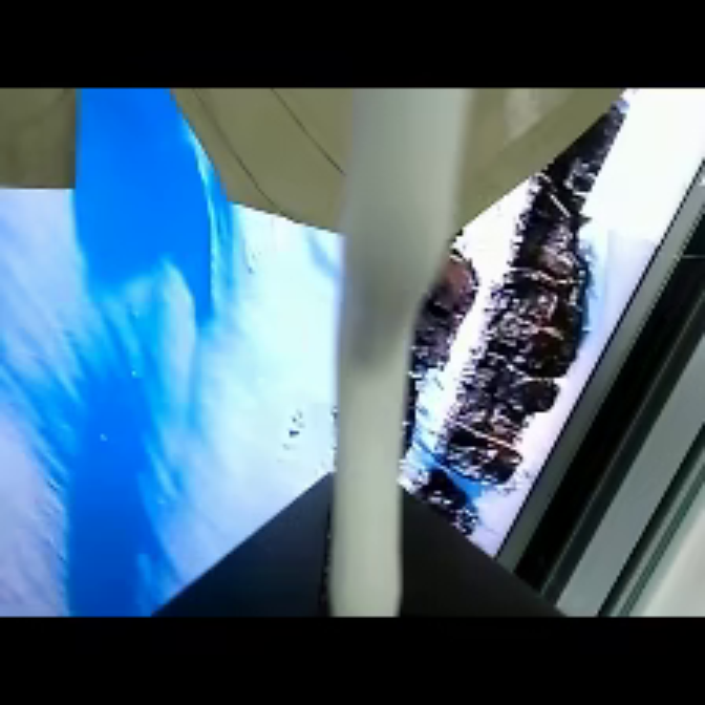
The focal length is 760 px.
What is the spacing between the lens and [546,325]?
38.8cm

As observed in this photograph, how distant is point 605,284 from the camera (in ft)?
1.26

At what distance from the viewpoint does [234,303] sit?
38.3 cm

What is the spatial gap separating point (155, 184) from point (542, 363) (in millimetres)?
216

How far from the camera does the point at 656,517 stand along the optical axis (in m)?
0.40

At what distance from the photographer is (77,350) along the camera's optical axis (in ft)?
1.28

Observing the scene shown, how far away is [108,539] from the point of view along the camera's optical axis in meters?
0.41

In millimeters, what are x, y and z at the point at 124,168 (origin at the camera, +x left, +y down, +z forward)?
(105, -99, 373)

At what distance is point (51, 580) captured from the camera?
414 millimetres

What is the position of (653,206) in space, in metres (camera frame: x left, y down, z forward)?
(-0.158, -0.082, 0.377)

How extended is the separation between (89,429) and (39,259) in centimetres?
9.1

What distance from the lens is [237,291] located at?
0.38m

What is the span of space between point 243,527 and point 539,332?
0.19 metres

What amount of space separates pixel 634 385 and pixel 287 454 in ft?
0.60

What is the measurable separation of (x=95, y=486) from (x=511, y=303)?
0.24m

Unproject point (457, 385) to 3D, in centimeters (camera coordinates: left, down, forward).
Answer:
(-6.3, 0.9, 39.3)

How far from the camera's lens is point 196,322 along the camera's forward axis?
0.39 meters

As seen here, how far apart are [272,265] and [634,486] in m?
0.22
